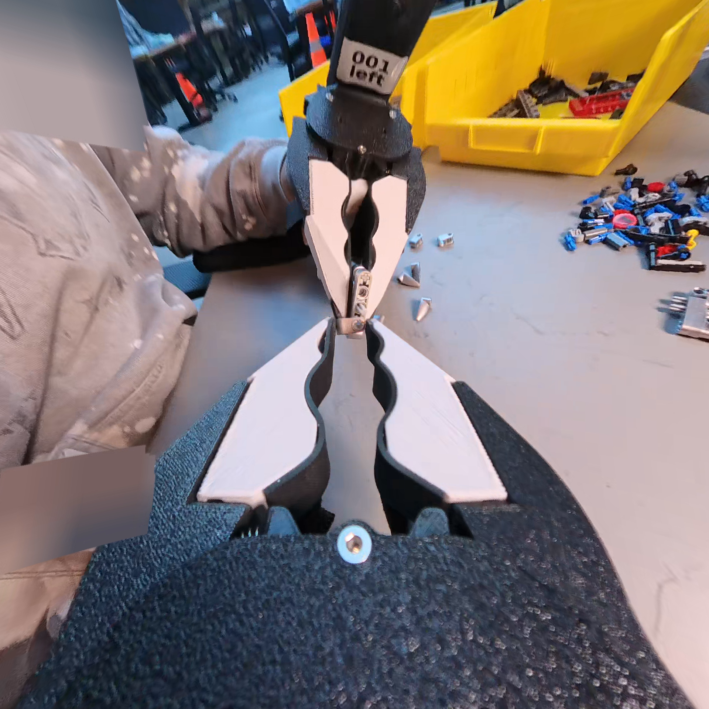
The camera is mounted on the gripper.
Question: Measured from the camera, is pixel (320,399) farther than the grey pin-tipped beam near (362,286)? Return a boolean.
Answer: False

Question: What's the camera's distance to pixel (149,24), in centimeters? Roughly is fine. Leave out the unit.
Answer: 330

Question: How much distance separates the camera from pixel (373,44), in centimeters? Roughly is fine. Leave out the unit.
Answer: 17

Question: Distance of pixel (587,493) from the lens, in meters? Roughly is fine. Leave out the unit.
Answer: 0.15

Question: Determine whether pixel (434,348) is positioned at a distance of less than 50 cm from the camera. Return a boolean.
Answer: True

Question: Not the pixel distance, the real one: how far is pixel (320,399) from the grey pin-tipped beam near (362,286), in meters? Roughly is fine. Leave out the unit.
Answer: 0.07

